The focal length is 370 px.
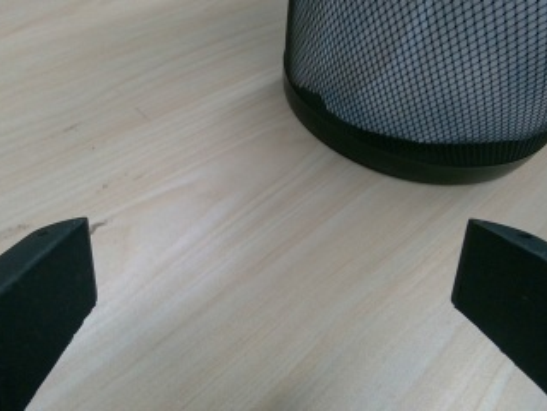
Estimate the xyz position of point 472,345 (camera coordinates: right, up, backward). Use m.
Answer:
(0.091, -0.064, -0.179)

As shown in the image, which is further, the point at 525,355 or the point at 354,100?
the point at 354,100

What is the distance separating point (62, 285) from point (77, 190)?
154 millimetres

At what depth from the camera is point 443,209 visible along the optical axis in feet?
0.740

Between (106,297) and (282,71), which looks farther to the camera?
(282,71)

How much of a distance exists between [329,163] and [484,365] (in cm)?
13.2

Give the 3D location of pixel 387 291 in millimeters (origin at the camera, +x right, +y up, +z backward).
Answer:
(56, -43, -190)

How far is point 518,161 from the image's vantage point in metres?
0.234

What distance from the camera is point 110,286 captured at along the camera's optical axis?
0.571 feet

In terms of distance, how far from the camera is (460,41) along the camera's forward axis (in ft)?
0.604

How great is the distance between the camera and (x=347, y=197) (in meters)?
0.224

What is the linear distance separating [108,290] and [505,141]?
229mm

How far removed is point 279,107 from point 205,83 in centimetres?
5.9

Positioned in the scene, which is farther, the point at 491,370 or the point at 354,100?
the point at 354,100

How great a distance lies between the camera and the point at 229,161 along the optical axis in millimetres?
230

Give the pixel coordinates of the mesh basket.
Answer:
(443, 77)

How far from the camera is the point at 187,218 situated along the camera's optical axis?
202 mm

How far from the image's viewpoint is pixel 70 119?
0.781 ft
